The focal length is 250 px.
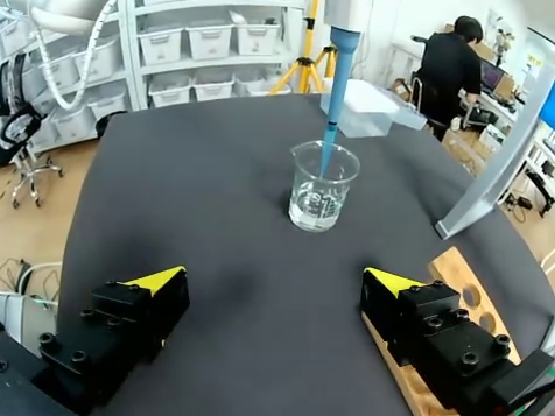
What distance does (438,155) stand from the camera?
41.3 centimetres

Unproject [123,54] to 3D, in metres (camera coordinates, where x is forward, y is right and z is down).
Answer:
(1.098, -0.986, -0.943)

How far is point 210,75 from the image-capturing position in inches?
64.70

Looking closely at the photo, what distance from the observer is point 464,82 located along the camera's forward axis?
3.271 ft

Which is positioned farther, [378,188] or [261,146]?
[261,146]

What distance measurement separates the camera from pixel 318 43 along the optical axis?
6.021 ft

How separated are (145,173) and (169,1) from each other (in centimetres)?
141.0

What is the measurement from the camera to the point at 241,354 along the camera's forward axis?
18.3 centimetres

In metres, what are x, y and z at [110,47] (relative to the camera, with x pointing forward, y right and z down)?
(1.004, -1.041, -0.957)

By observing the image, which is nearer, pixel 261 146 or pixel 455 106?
pixel 261 146

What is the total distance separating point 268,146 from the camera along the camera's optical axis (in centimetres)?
37.5

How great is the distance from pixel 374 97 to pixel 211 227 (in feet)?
1.212

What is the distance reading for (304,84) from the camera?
5.232 ft

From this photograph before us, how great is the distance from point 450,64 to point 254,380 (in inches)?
63.92

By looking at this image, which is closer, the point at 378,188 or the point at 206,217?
the point at 206,217

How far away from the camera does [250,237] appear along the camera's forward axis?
0.868ft

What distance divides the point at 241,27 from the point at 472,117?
2885mm
